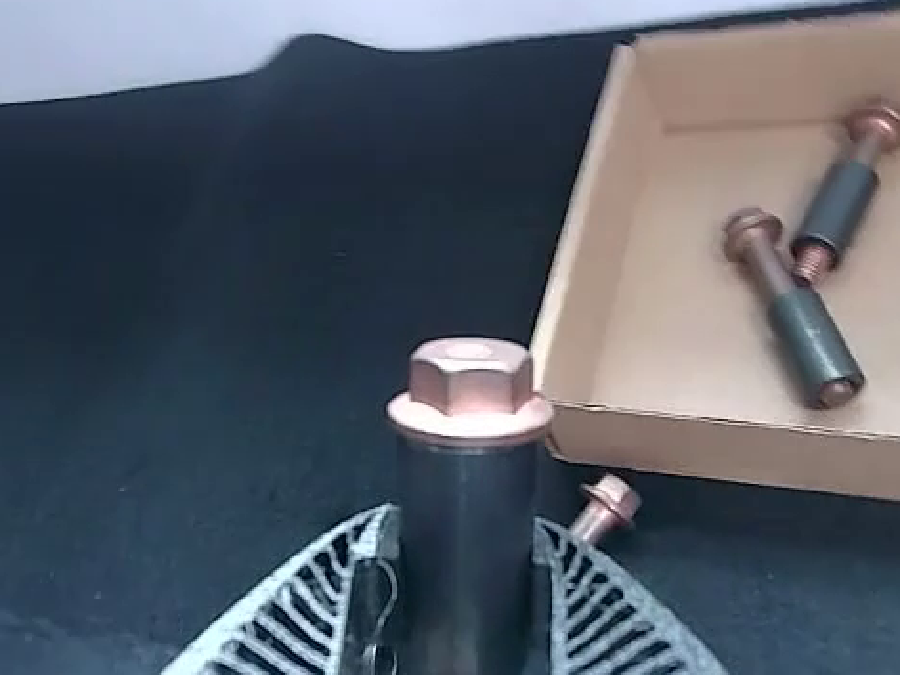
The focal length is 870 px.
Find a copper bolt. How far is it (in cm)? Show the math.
Pixel: (612, 505)
Opposite edges: (587, 502), (630, 522)
Size in the image = sqrt((630 - 587)**2 + (522 - 502)**2) = 47 px
Actual size ~ 1.4 cm
Distance from the camera = focal length * actual size / size in the image = 870 * 1.4 / 47 = 25.9 cm
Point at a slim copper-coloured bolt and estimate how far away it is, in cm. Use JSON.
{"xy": [876, 127], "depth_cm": 29.1}
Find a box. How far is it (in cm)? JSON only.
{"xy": [715, 123], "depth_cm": 33.0}
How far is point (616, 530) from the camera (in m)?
0.265
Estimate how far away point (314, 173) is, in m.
0.401
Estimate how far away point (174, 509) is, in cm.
32.6
